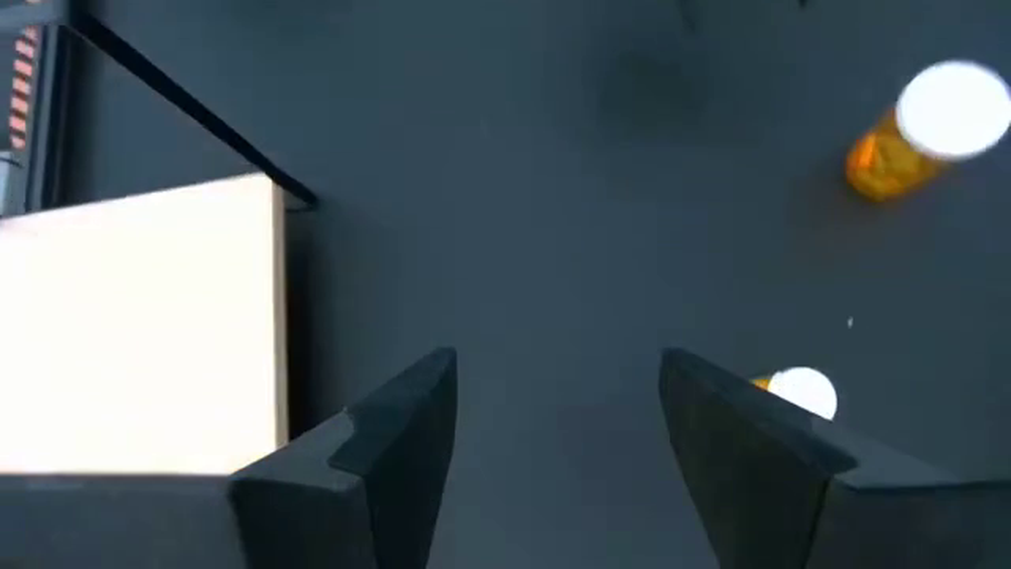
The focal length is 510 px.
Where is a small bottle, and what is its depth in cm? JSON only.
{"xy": [945, 124], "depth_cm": 23.9}
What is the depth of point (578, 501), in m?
0.287
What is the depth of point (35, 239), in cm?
32.3
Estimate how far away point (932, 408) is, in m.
0.271
